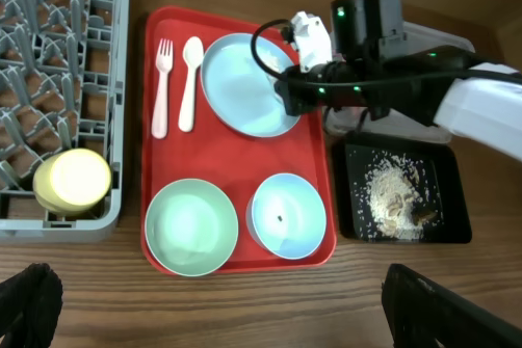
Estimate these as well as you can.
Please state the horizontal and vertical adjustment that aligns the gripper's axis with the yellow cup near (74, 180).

Left 0.144 metres / down 0.088 metres.

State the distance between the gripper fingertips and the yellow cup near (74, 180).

~0.273 metres.

